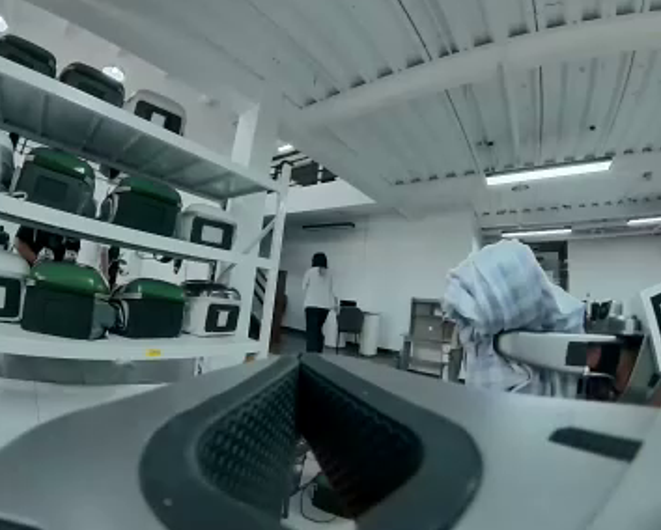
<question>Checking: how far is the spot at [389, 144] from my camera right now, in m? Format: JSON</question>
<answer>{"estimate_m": 2.800}</answer>
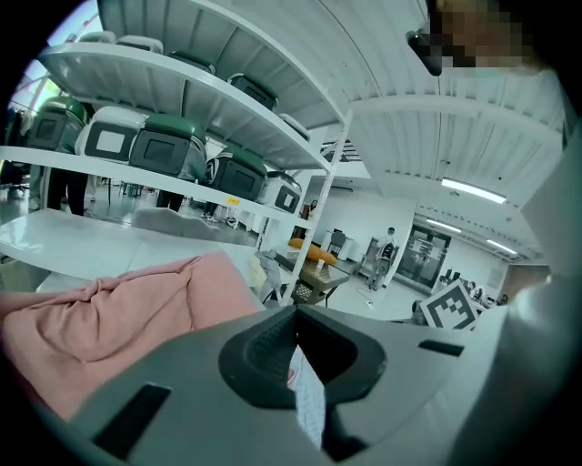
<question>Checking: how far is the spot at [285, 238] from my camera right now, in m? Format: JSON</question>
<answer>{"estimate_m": 1.409}</answer>
